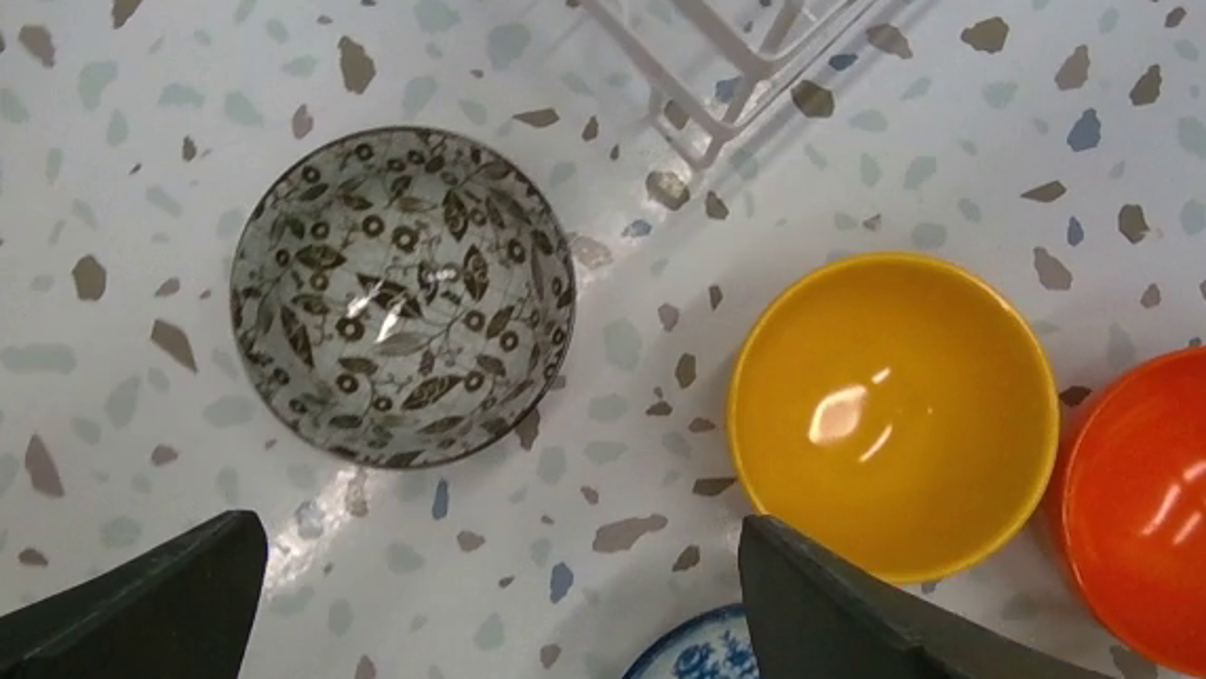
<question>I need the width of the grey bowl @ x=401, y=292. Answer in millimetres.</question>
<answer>Approx. 117 mm</answer>
